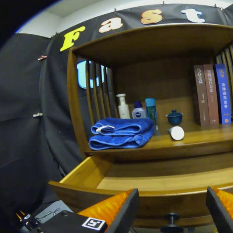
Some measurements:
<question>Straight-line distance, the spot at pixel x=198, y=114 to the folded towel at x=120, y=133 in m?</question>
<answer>0.332</answer>
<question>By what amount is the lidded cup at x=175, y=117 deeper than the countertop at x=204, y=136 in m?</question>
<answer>0.213</answer>
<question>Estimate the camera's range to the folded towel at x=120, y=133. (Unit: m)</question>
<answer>0.387</answer>
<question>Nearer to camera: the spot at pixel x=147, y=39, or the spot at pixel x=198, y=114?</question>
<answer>spot at pixel x=147, y=39</answer>
